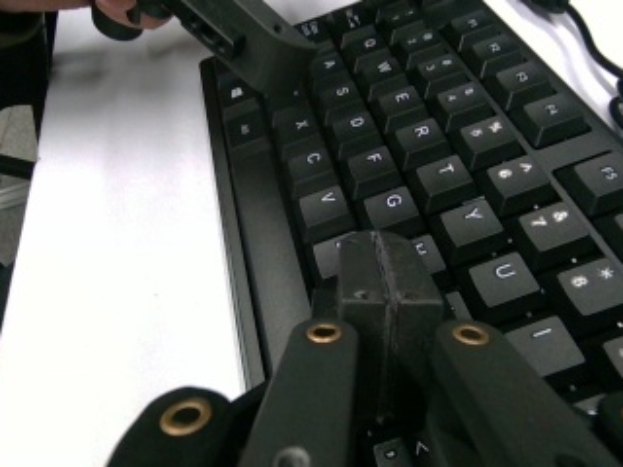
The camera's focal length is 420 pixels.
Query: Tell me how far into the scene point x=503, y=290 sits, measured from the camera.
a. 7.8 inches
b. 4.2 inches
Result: b
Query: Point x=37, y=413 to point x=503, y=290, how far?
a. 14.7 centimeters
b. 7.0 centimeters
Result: a
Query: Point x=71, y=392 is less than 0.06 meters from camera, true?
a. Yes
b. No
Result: b
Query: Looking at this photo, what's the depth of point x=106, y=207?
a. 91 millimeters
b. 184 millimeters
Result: b
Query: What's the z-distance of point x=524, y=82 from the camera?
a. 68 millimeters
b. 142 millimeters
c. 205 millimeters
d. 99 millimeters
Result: b
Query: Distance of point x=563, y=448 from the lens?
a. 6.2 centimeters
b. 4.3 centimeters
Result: b
